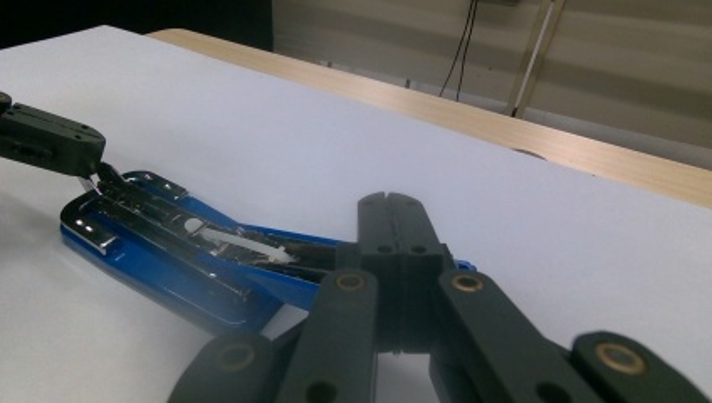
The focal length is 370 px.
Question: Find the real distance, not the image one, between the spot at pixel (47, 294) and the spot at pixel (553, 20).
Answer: Roughly 137.2 centimeters.

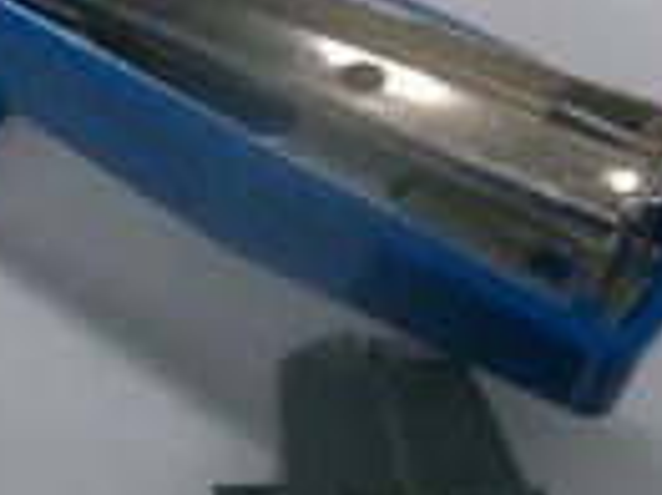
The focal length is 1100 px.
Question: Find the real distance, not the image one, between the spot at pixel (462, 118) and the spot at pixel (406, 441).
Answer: Roughly 2.7 centimeters.

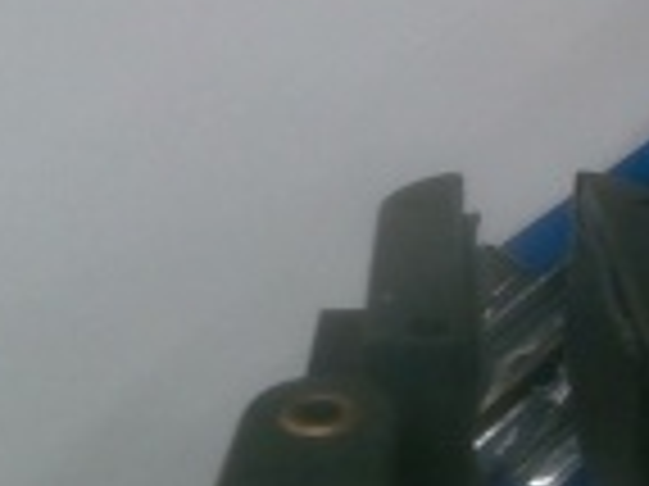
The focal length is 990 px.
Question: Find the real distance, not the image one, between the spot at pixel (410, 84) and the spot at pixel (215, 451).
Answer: Roughly 9.2 centimeters.

